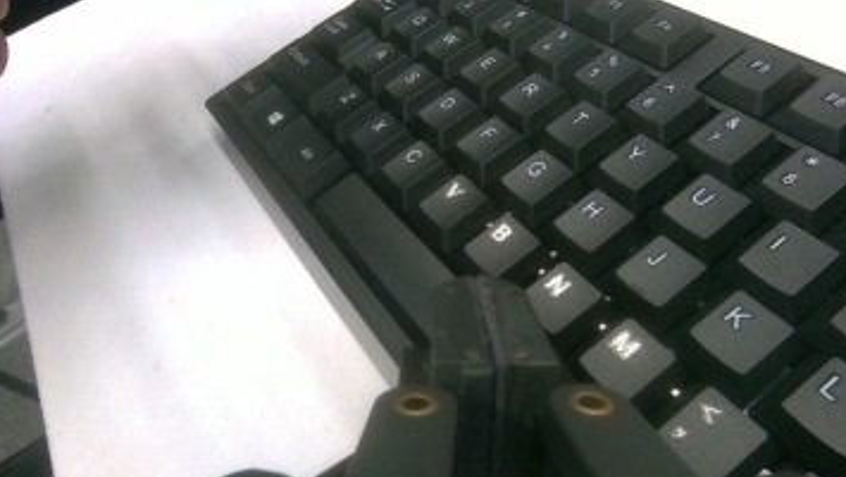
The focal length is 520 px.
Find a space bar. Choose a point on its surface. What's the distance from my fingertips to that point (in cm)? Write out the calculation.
Where the fingertips would meet: at (469, 314), depth ≈ 11.2 cm
Space bar: at (401, 270), depth ≈ 12.5 cm
Forward = object depth - fingertip depth = 12.5 - 11.2 = 1.3 cm
Right of the fingertips ≈ -1.5 cm
Down from the fingertips ≈ -1.0 cm
Distance = √(forward² + right² + down²) = √(1.3² + (-1.5)² + (-1.0)²) = 2.2 cm
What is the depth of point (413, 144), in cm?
14.6
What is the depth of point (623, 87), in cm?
13.7
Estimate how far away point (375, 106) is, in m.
0.16
